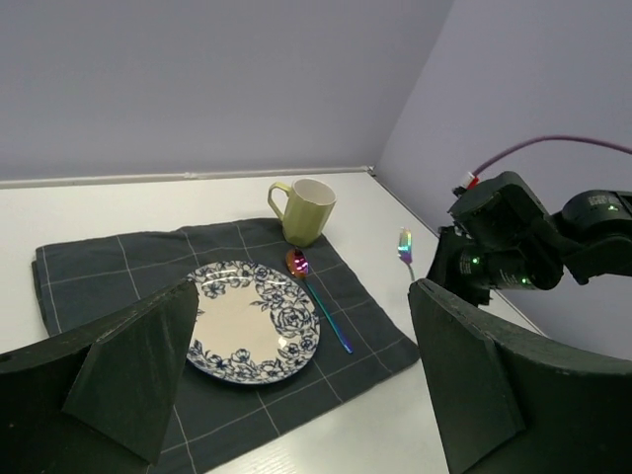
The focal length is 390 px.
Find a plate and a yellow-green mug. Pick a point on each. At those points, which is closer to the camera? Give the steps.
Plate: pixel (258, 326), depth ≈ 55.2 cm
Yellow-green mug: pixel (310, 197), depth ≈ 70.4 cm
Depths: 55.2 < 70.4
Answer: plate
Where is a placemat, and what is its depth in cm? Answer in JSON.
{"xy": [89, 278], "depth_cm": 51.7}
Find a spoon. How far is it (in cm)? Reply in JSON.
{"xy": [297, 264], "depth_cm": 66.6}
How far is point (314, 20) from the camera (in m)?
0.723
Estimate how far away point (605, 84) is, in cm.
67.2
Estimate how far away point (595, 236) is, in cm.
34.0
